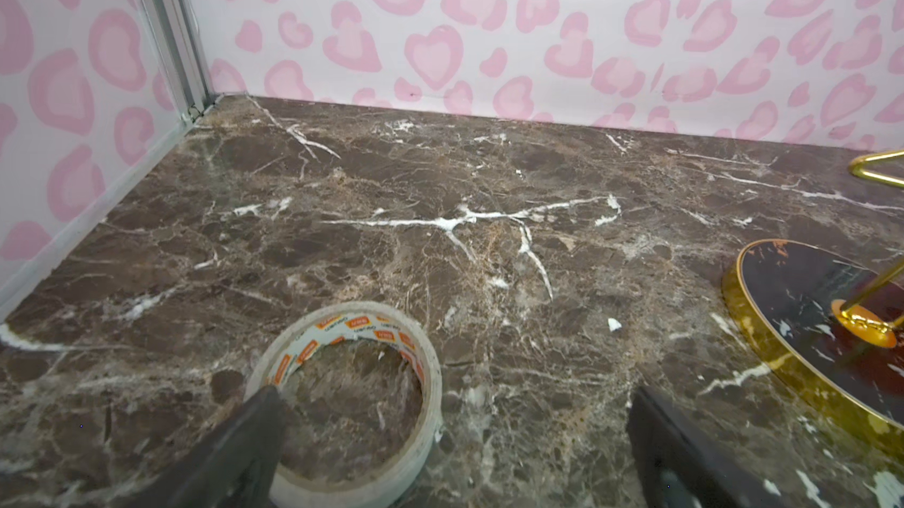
move to the tape roll in tool frame: Left by 3.8 cm, down by 7.9 cm and forward by 1.8 cm
